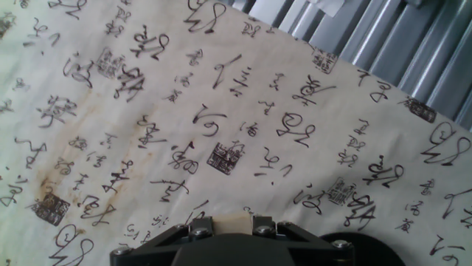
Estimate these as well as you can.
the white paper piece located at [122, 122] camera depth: 38.8 cm
